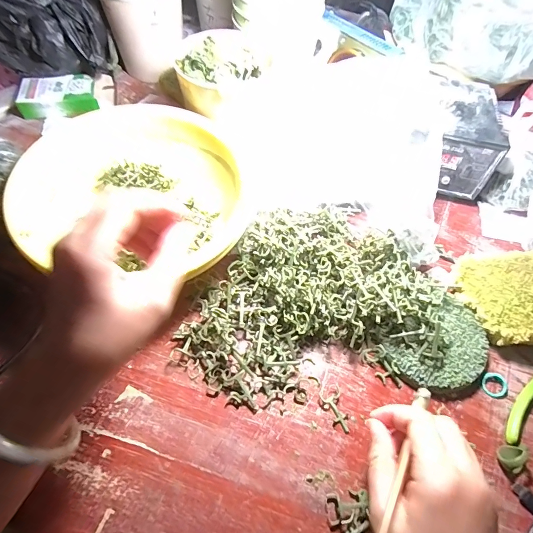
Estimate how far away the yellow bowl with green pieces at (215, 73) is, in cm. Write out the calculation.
Opposite edges: (183, 105), (253, 42)
True size ≈ 11.1 cm
Apparent size = sqrt((253 - 183)^2 + (105 - 42)^2) = 94 px
Focal length ≈ 350 px
Depth = focal length * true size / apparent size = 350 * 11.1 / 94 = 41.3 cm
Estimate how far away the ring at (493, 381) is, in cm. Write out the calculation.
Opposite edges: (480, 385), (508, 385)
True size ≈ 2.6 cm
Apparent size = 508 - 480 = 28 px
Depth = focal length * true size / apparent size = 350 * 2.6 / 28 = 32.5 cm
